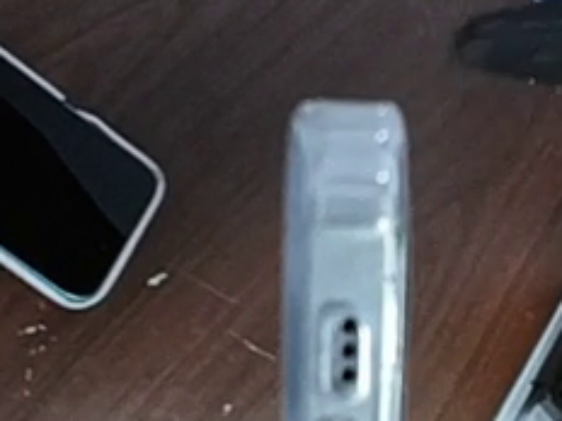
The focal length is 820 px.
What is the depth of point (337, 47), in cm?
45.7
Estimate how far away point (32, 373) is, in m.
0.303
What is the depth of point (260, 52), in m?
0.424
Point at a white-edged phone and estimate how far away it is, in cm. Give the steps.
Location: (345, 175)
Edges: (285, 407), (404, 408)
Span in the image = sqrt((404 - 285)^2 + (408 - 407)^2) = 119 px
True span ≈ 1.0 cm
Distance from the camera = focal length * true span / span in the image = 820 * 1.0 / 119 = 6.9 cm
